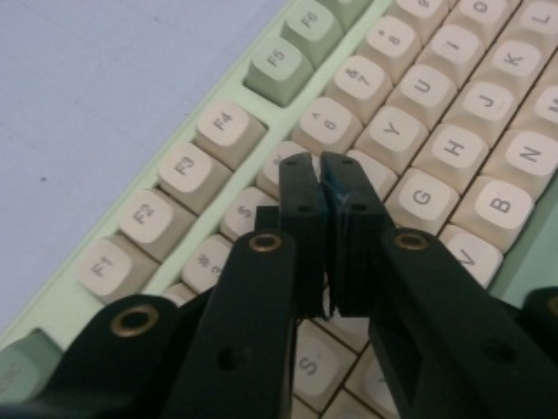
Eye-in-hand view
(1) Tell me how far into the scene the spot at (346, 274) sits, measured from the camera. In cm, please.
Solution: around 8.4 centimeters
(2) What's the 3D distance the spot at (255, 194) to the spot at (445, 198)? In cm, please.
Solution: around 5.6 centimeters
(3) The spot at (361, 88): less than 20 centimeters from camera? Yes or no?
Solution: yes
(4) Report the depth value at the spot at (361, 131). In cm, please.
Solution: around 12.2 centimeters
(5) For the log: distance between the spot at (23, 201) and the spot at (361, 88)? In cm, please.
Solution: around 15.8 centimeters
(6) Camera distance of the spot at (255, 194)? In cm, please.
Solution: around 11.4 centimeters
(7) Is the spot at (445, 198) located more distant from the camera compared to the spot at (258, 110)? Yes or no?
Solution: no
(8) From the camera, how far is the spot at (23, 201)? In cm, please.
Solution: around 17.8 centimeters
